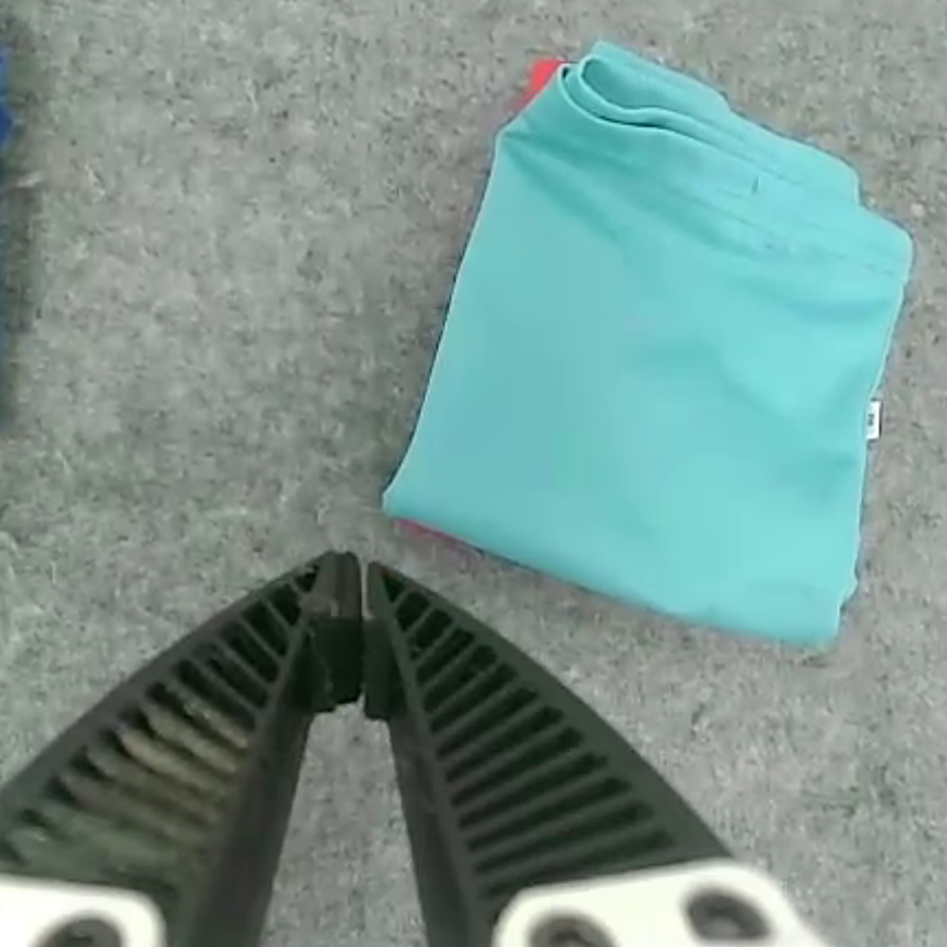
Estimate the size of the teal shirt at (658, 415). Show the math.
Real size ≈ 15.5 cm
Endpoints: (604, 591), (751, 122)
Size in pixels = √((751 − 604)² + (591 − 122)²) = 491 px
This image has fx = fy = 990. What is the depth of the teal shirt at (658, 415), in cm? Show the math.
Depth = focal length × real size ÷ size in pixels = 990 × 15.5 ÷ 491 = 31.3 cm
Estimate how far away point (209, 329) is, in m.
0.307
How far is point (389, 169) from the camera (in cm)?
33.3
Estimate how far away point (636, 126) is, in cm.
30.3
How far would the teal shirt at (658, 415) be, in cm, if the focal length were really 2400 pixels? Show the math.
Depth = focal length × real size ÷ size in pixels = 2400 × 15.5 ÷ 491 = 75.8 cm
